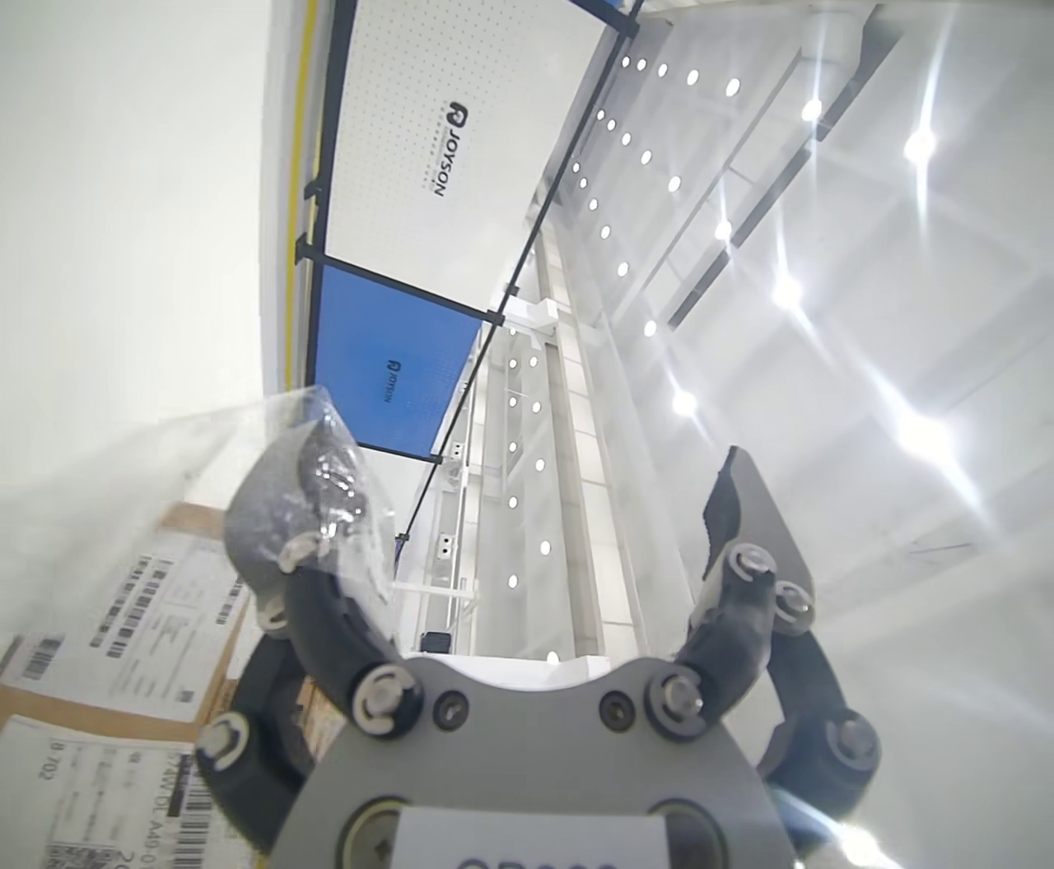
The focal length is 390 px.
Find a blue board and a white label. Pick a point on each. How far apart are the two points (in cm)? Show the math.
Blue board: pixel (393, 351), depth: about 259.3 cm
White label: pixel (148, 656), depth: about 18.9 cm
Gap in the image plane: about 101.1 cm
Depth gap = 259.3 - 18.9 = 240.4 cm
Total distance = sqrt(gap in the image plane^2 + depth gap^2) = sqrt(101.1^2 + 240.4^2) = 260.8 cm
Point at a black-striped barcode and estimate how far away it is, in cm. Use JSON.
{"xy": [228, 607], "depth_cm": 22.0}
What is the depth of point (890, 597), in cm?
332.6
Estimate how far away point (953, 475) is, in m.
3.020
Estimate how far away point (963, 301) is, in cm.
299.4
